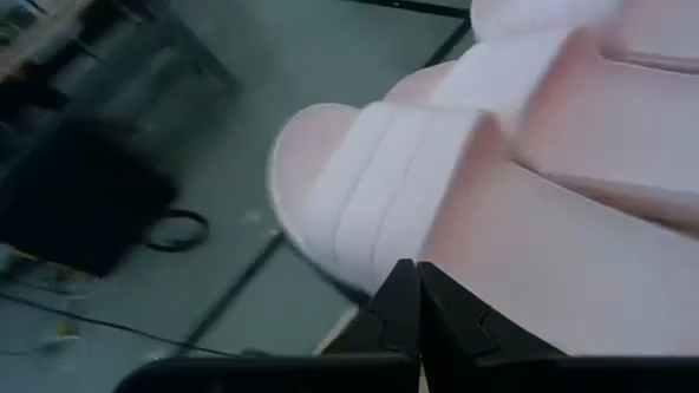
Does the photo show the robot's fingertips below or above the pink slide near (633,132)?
Below
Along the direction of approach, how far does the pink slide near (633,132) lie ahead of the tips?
104 mm
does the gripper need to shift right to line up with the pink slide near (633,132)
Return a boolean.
True
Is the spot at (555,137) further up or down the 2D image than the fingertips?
Up
